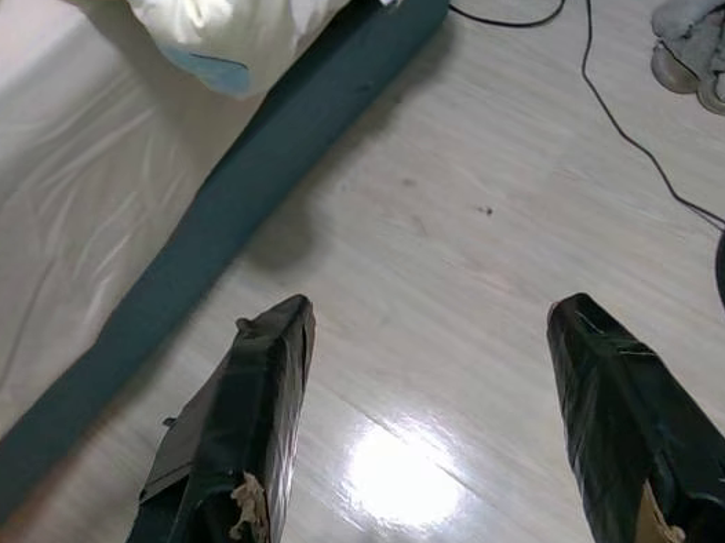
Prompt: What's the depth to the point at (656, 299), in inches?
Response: approximately 29.7 in

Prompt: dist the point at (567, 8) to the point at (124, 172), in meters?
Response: approximately 0.833 m

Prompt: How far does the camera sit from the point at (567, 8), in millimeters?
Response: approximately 961 mm

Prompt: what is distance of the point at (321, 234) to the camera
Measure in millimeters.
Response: approximately 820 mm

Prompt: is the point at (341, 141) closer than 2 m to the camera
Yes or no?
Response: yes

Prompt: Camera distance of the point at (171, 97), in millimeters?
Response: approximately 491 mm

